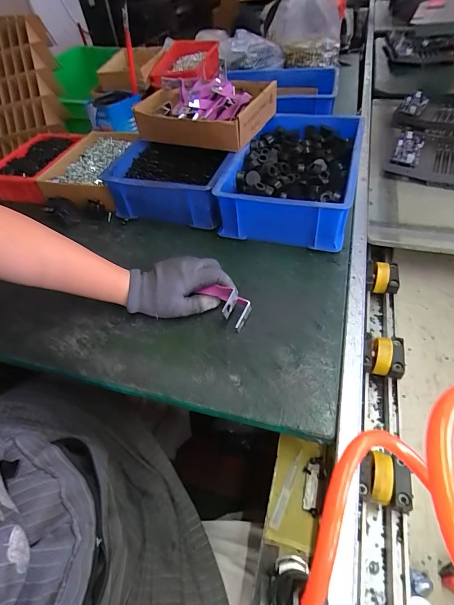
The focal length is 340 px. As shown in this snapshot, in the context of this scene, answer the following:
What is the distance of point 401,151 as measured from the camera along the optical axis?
2.104 ft

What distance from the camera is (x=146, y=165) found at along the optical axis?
630 millimetres

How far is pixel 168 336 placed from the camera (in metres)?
0.434

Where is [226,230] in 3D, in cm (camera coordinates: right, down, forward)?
(0.0, -11.5, 53.7)

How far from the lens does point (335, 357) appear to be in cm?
39.3

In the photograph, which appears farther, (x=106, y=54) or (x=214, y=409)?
(x=106, y=54)

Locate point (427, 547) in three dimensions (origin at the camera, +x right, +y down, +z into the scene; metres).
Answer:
(0.199, 0.244, 0.335)

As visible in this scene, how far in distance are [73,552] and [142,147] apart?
64.1cm

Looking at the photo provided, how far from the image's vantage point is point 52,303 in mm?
486

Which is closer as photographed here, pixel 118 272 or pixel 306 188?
pixel 118 272

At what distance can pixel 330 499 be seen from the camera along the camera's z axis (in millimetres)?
150

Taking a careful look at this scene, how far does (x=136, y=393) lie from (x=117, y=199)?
358mm

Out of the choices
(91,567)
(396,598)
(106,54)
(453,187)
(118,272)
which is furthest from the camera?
(106,54)

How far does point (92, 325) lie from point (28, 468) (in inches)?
7.00

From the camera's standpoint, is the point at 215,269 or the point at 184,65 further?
the point at 184,65

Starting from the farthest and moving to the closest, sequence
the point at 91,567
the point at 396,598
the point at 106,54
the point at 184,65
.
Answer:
the point at 106,54 > the point at 184,65 > the point at 91,567 > the point at 396,598

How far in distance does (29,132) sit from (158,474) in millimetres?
896

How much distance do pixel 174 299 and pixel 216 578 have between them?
1.097 feet

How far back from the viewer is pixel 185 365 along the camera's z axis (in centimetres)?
40.2

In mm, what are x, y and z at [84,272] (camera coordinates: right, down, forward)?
(-173, -37, 410)

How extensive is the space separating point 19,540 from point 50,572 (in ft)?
0.261

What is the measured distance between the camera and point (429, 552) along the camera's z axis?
33.3cm

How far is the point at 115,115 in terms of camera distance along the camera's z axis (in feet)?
2.427
